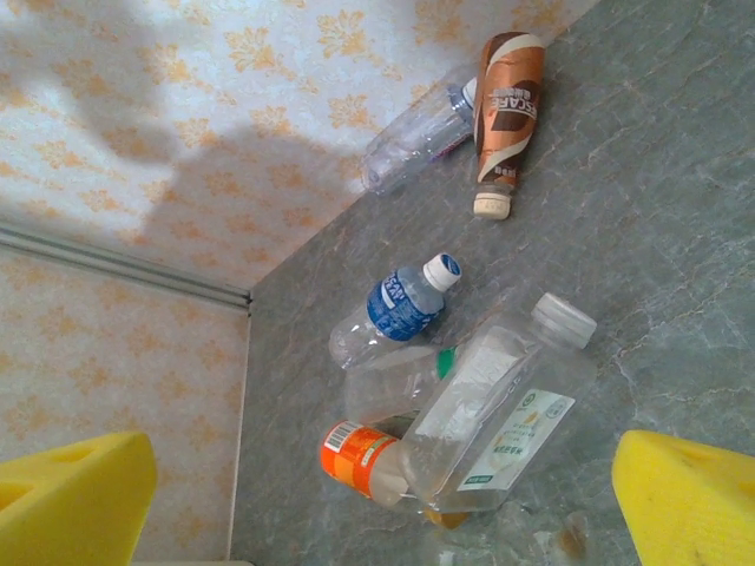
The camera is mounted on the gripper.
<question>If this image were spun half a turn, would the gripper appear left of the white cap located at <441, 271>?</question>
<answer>no</answer>
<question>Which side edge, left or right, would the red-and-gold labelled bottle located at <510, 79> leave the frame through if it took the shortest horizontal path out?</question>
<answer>right</answer>
